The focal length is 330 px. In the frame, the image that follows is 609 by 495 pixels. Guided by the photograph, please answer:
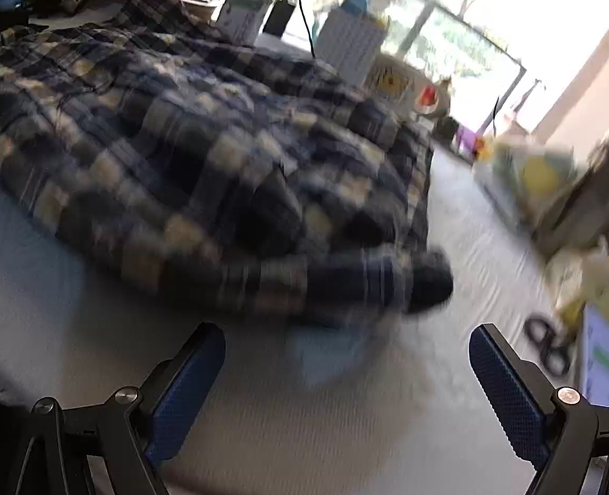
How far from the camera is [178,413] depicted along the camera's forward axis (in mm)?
76

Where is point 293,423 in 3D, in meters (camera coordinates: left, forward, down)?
(0.006, 0.113, 0.068)

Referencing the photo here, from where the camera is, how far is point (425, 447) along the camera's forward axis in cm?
11.9

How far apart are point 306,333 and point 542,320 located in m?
0.21

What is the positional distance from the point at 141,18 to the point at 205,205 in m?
0.42

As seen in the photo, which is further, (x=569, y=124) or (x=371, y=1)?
(x=569, y=124)

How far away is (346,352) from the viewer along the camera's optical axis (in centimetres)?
14.5

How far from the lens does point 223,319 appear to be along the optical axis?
13.4cm

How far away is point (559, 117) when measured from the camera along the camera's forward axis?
57.80 inches

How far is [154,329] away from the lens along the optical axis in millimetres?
117

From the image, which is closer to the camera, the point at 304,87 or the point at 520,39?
the point at 304,87

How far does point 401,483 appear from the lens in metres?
0.10

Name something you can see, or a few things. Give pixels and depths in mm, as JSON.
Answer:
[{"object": "phone", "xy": [604, 365], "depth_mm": 171}, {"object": "pants", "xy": [424, 283], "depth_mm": 122}]

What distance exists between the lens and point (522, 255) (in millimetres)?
285

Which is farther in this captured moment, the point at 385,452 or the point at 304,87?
the point at 304,87

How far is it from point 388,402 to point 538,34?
2281 mm

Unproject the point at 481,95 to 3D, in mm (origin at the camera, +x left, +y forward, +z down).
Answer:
(-1127, 1715, -993)
